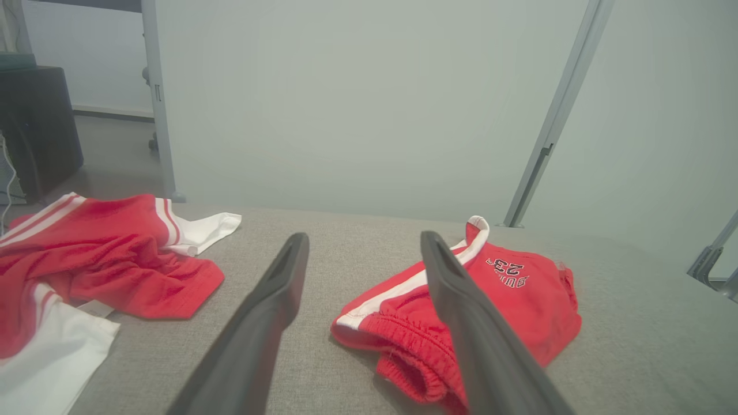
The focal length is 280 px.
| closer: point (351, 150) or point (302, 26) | point (302, 26) |
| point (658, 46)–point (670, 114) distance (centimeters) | 20 |
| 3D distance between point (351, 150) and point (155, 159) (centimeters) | 168 |
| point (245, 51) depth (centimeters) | 59 |
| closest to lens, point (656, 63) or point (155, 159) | point (656, 63) |
